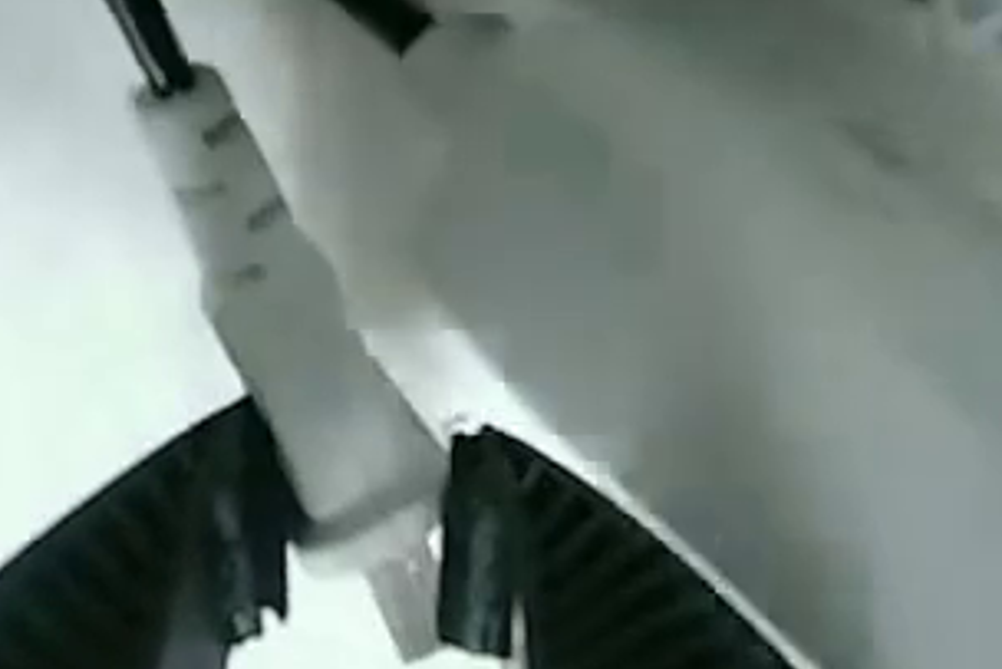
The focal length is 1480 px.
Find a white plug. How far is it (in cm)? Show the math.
Location: (357, 449)
Edge pixels: (202, 67), (430, 651)
Span in the image = √((430 − 202)² + (651 − 67)²) = 627 px
True span ≈ 5.3 cm
Distance = focal length × true span / span in the image = 1480 × 5.3 / 627 = 12.5 cm
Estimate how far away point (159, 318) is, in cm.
14.7
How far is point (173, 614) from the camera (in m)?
0.106
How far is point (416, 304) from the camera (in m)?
0.133
